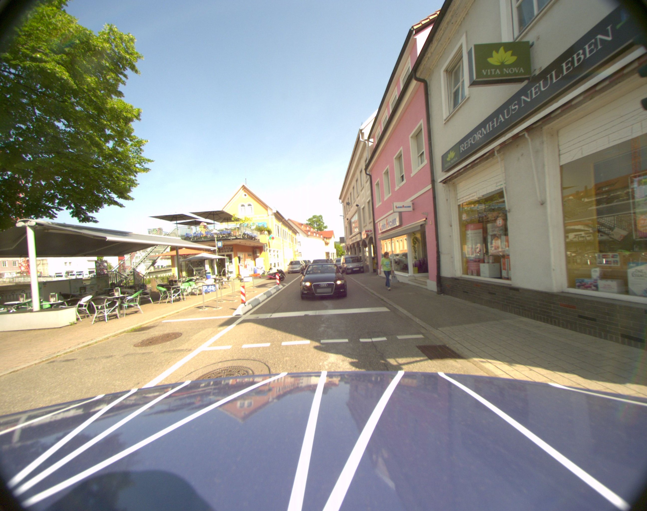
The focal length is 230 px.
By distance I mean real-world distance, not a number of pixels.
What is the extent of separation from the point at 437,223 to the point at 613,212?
4.05 m

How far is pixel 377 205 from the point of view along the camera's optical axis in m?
15.5

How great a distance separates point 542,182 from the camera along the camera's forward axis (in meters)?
3.99

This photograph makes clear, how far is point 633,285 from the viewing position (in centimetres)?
314

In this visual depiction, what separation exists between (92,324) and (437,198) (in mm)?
11712

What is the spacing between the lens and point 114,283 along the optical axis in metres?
13.3

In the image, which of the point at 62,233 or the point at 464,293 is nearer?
the point at 464,293

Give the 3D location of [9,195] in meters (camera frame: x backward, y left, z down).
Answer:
(-8.35, 11.60, -2.30)

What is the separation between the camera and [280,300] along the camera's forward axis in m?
9.58

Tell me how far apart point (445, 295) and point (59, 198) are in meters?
13.9

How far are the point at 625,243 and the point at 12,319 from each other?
1464 cm

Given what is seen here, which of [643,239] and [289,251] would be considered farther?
[289,251]

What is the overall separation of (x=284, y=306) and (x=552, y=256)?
714 centimetres

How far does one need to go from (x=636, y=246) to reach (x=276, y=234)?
30844mm

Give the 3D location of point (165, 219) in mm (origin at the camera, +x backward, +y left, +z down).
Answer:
(-21436, 15075, -3667)

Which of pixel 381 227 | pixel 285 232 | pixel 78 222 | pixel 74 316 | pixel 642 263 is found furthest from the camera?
pixel 285 232

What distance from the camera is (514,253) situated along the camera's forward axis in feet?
15.4

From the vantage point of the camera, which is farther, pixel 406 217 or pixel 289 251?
pixel 289 251

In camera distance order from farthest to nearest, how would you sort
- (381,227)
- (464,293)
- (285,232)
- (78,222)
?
(285,232)
(381,227)
(78,222)
(464,293)

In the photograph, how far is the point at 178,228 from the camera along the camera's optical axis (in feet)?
64.4

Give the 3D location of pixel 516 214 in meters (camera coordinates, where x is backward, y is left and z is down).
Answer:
(-4.56, -3.85, -0.87)

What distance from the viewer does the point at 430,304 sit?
8218 mm

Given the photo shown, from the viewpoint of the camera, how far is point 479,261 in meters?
6.45
